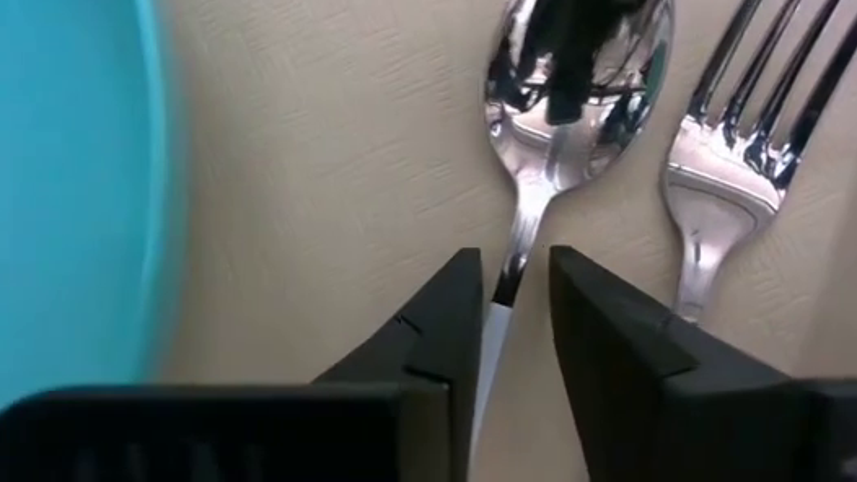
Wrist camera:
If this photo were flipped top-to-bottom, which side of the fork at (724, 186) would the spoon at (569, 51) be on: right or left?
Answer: left
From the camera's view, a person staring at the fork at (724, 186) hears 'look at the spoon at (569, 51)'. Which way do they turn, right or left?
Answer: left
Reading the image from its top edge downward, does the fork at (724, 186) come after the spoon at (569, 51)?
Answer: yes
